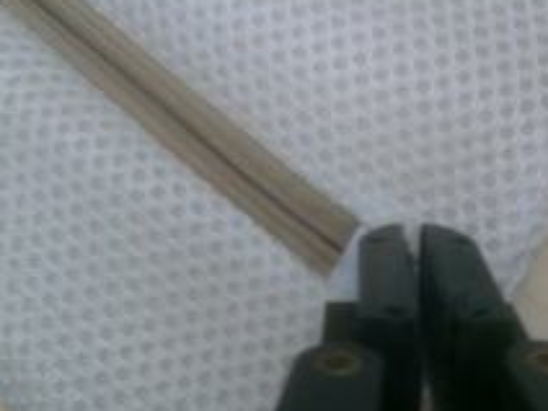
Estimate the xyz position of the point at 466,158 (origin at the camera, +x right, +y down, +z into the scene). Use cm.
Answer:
(3.2, -0.8, 9.2)

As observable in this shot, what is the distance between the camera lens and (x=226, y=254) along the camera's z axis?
9.8 cm

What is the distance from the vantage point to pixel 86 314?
102mm

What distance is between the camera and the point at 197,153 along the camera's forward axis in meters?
0.105

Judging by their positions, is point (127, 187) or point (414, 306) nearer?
point (414, 306)

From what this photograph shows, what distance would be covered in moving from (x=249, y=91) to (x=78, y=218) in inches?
1.48

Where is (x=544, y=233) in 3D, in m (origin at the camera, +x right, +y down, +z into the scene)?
(0.045, 0.005, 0.088)

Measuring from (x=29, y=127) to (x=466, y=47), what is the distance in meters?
0.079

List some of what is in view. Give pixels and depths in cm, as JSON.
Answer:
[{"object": "cloth", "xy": [396, 58], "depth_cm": 9.7}, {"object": "stick", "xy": [151, 99], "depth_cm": 10.9}]

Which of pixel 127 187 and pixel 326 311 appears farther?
pixel 127 187

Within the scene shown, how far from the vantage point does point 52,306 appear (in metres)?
0.104

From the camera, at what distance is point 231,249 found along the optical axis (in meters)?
0.098

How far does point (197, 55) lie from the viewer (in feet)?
0.354

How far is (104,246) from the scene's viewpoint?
103mm

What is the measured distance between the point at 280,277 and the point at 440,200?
30mm

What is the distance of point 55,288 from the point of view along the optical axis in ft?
0.342

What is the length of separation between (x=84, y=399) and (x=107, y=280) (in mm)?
20

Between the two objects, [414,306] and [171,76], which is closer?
[414,306]
